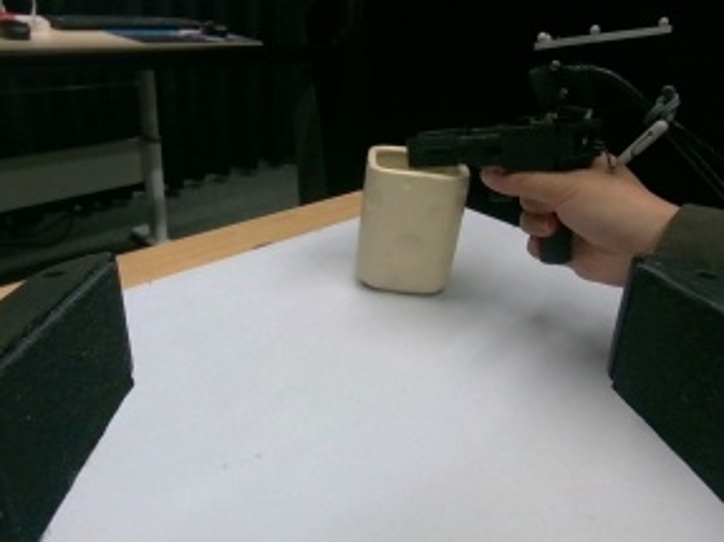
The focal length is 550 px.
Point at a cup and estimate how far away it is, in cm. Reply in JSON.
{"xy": [414, 195], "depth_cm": 42.6}
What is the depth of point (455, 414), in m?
0.347
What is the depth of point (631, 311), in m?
0.099
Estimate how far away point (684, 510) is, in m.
0.291
